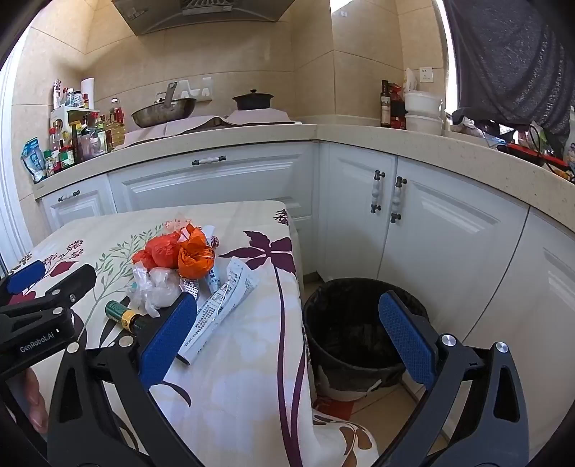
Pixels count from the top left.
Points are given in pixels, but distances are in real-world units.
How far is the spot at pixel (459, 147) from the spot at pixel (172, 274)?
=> Approx. 0.485 m.
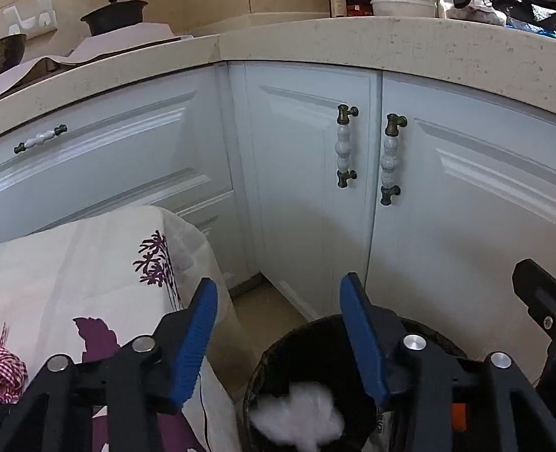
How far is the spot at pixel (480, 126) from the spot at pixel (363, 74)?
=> Approx. 0.160 m.
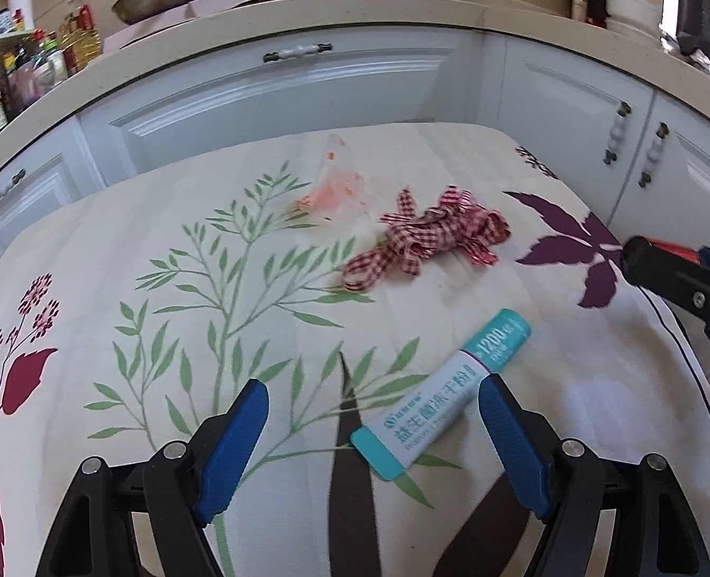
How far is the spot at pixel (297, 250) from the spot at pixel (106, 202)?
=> Approx. 0.292 m.
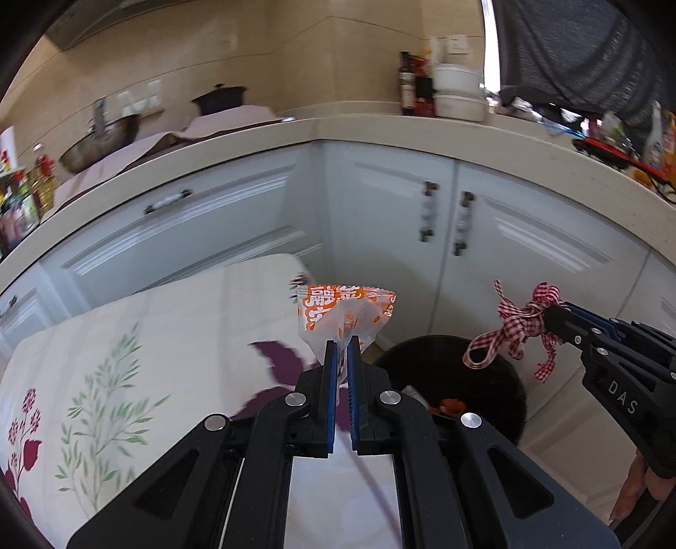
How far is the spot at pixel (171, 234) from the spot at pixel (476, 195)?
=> Approx. 0.641 m.
